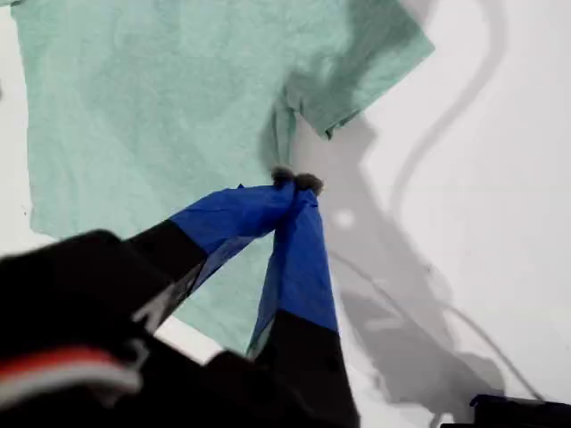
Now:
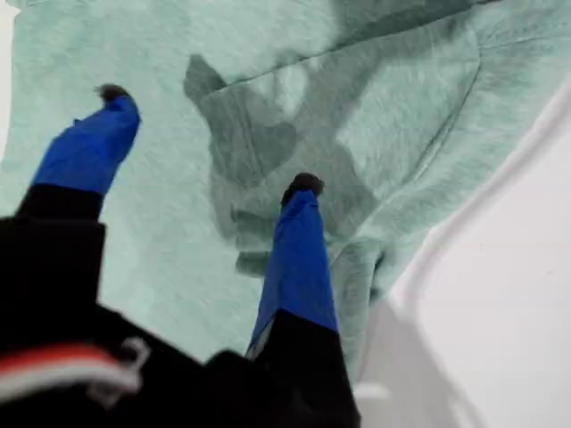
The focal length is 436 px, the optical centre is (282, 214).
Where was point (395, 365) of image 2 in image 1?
[332, 152]
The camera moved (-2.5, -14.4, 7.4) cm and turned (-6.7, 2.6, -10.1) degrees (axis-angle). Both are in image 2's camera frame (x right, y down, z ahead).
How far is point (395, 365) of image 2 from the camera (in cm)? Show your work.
In image 1: (332, 152)
Lens distortion: small
Without the rotation = (332, 152) rotated by (6.7, -2.6, 10.1) degrees = (328, 108)
Parallax in y = 108 − 365 = -257 px
Pixels from centre = 108 − 214 = -106 px
Depth = (focal length × move down − pixels from centre × move ahead) / parallax = (436 × (-14.4) − (-106) × 7.4) / (-257) = (-6278.4 − (-784.4)) / (-257) = -5494 / (-257) = 21.4 cm
